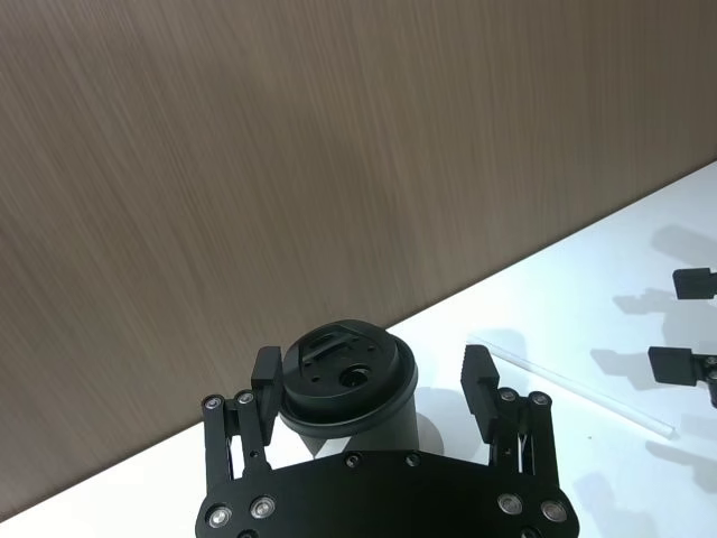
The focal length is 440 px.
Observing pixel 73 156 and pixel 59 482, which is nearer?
pixel 73 156

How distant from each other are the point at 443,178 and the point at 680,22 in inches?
14.44

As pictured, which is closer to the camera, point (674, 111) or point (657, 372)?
point (657, 372)

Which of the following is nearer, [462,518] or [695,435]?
[462,518]

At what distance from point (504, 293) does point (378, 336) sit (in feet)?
0.831

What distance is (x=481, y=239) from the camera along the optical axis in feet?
1.665

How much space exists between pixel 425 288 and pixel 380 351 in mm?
238

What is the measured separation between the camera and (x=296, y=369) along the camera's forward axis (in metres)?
0.269

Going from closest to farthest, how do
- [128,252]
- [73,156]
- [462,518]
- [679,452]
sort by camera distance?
[462,518]
[679,452]
[73,156]
[128,252]

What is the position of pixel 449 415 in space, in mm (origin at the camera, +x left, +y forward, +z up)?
(-73, 348, -114)

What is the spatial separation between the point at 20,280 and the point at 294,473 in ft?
1.041

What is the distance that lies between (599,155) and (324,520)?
1.887 ft

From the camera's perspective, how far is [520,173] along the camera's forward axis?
503 mm

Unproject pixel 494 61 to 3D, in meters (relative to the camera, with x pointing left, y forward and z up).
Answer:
(-0.139, 0.443, 0.213)

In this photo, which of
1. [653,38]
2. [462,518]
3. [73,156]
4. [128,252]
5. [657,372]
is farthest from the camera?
[653,38]

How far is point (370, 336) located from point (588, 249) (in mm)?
361

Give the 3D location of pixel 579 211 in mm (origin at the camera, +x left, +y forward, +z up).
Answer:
(-285, 563, 77)

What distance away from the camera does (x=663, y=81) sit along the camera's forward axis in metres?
0.550

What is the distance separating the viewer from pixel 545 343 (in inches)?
15.50

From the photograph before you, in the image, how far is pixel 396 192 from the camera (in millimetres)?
442

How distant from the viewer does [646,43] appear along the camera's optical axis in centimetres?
51.7

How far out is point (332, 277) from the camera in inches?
17.28

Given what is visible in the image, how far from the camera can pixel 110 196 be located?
337 millimetres
